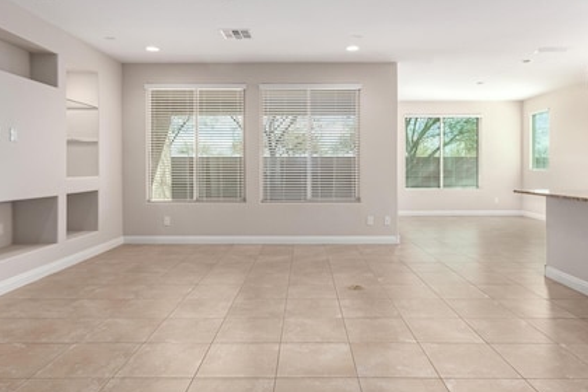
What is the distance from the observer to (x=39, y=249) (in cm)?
482

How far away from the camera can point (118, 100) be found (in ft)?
21.3

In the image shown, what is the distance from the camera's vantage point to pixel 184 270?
507cm

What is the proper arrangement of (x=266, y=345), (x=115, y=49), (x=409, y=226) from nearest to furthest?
(x=266, y=345) → (x=115, y=49) → (x=409, y=226)

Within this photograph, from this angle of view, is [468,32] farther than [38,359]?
Yes

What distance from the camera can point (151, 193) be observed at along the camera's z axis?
6.76 m

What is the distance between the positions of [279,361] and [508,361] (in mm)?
1457

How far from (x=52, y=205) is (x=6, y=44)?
6.14ft

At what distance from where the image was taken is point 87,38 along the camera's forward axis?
5312 mm

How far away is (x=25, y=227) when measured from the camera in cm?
509

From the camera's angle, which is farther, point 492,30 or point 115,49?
point 115,49

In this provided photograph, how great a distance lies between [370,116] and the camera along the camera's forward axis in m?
6.52

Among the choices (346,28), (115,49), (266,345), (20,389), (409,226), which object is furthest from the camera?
(409,226)

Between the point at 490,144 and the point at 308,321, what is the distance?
28.9 ft

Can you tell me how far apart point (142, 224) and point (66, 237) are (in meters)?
1.46

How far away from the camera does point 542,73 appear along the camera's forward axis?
720 centimetres

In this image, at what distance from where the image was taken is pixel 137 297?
4.07 metres

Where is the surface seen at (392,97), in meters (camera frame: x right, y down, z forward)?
(1.56, -1.57, 6.48)

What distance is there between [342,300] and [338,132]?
3325 millimetres

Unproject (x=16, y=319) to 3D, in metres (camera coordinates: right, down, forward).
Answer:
(-2.27, 1.00, 3.51)

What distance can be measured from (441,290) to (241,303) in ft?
6.57

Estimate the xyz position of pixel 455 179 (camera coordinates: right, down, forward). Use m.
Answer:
(4.13, -0.43, 10.56)

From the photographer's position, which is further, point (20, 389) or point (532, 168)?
point (532, 168)
